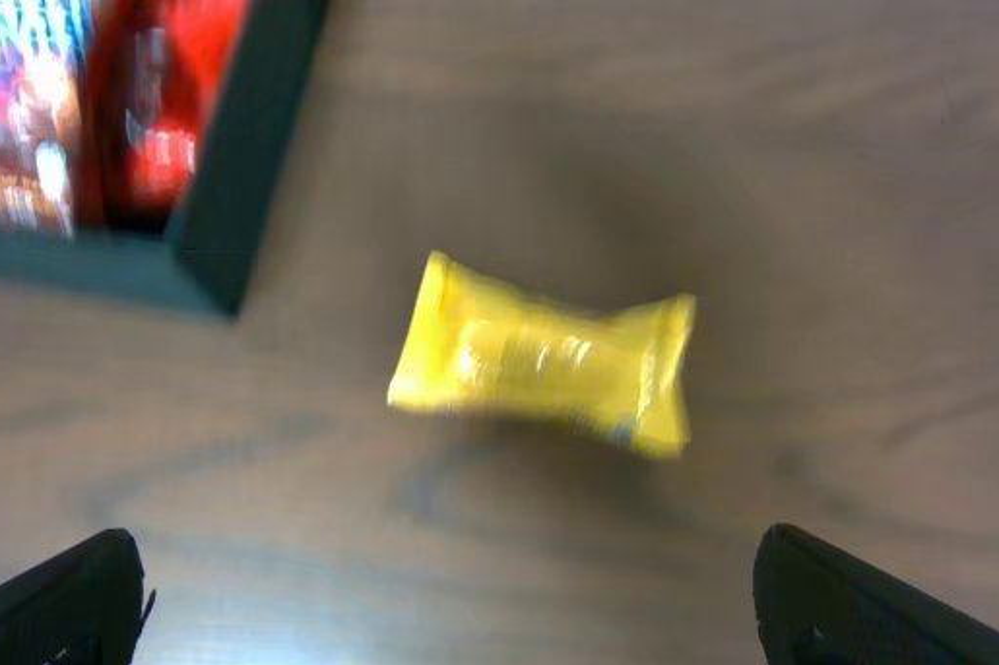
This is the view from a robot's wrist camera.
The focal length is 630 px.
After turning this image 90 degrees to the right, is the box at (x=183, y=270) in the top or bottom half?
Top.

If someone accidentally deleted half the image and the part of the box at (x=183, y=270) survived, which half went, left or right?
Right.

